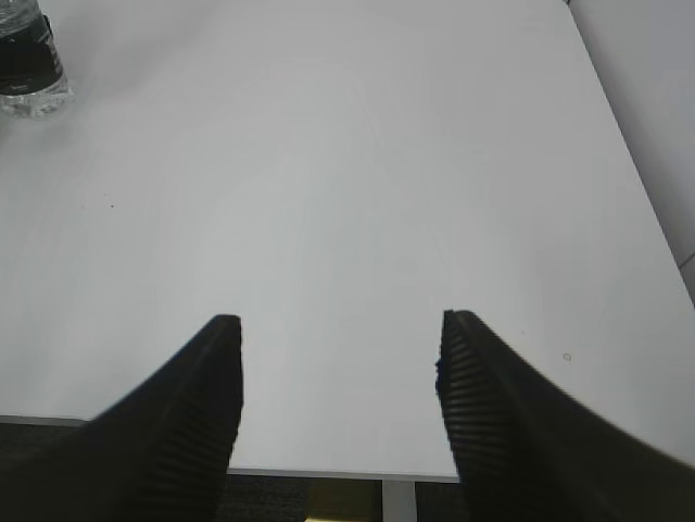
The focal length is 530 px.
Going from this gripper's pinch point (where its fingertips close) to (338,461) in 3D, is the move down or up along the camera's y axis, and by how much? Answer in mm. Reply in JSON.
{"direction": "down", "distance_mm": 110}

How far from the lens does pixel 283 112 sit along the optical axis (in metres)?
0.50

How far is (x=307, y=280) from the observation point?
15.69 inches

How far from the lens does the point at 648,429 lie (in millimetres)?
367

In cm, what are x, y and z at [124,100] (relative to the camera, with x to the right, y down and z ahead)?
(-20.2, -12.6, 48.0)

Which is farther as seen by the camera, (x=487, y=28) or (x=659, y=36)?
(x=487, y=28)

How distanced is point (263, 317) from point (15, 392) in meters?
0.15

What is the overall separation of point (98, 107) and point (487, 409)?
476mm

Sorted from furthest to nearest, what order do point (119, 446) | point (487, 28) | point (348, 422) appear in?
point (487, 28) > point (348, 422) > point (119, 446)

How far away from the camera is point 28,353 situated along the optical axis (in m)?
0.34

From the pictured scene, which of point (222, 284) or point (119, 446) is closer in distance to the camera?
point (119, 446)

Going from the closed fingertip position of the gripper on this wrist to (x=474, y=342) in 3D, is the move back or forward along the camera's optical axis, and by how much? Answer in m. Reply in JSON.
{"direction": "back", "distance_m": 0.021}

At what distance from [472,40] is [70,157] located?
0.43m

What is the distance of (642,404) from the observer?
1.236ft

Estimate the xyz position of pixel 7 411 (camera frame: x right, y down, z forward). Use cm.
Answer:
(-20.4, 10.1, 31.9)

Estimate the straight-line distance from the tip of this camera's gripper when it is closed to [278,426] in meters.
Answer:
0.24

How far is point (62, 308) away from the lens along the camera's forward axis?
36.2 cm

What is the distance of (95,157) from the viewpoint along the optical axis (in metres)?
0.44

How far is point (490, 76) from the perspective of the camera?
570 millimetres

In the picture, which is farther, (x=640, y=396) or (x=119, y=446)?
(x=640, y=396)

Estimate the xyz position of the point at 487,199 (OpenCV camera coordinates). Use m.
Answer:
(0.120, -0.036, 0.468)

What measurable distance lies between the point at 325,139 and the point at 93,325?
24.5 cm

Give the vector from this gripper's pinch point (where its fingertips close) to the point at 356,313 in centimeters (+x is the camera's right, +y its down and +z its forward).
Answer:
(0.6, 2.7, 26.7)

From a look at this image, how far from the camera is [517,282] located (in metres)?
0.42

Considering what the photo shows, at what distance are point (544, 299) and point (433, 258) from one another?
3.56 inches

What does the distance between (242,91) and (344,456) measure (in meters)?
0.34

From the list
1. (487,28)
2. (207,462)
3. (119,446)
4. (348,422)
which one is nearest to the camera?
(119,446)
